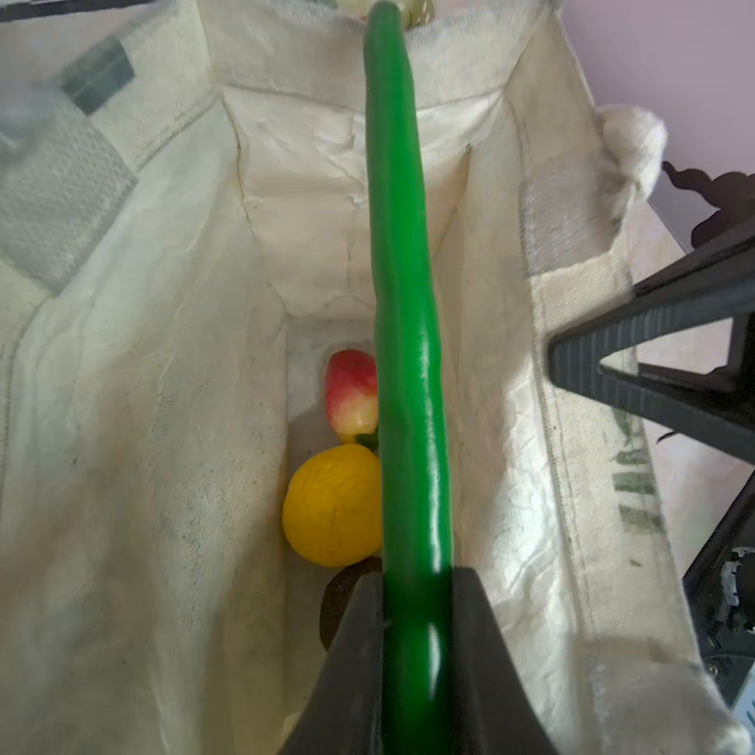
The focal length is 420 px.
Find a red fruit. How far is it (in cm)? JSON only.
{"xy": [352, 410], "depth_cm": 25.9}
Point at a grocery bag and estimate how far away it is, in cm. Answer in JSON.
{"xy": [59, 588], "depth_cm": 11.3}
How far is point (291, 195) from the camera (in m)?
0.204
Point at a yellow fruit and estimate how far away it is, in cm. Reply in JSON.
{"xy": [331, 504], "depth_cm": 23.5}
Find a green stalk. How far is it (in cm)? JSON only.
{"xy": [415, 727], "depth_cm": 7.2}
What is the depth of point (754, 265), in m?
0.110
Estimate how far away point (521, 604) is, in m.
0.135
